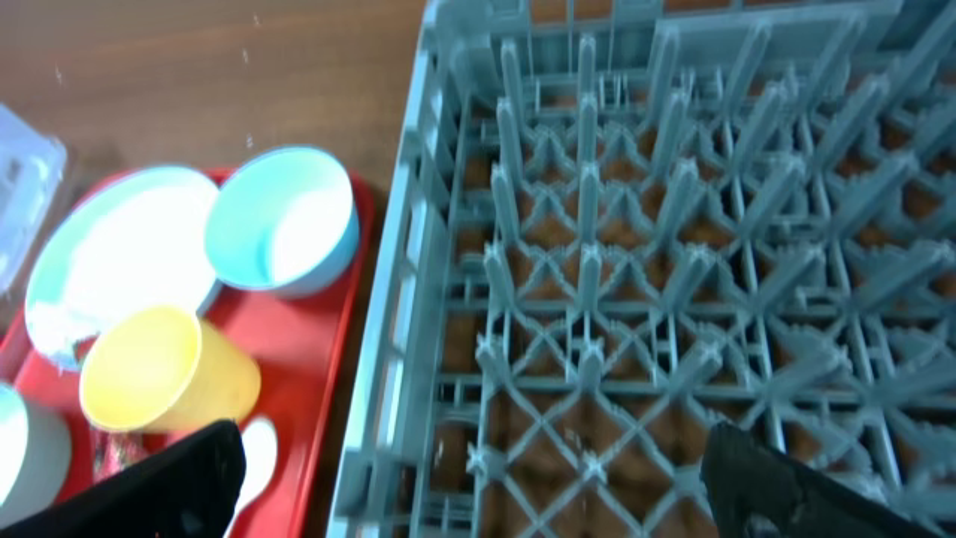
Give the sideways direction in the photo in which the spoon at [260, 440] must be moved to align with the gripper.
Options: right | left
=> right
Would a rightward motion of the gripper carry it toward the grey rack at [595, 320]?
Options: Yes | No
=> Yes
Starting from the spoon at [260, 440], which way in the image do you go to reach the grey rack at [595, 320]: up or down?
Options: up | down
=> up
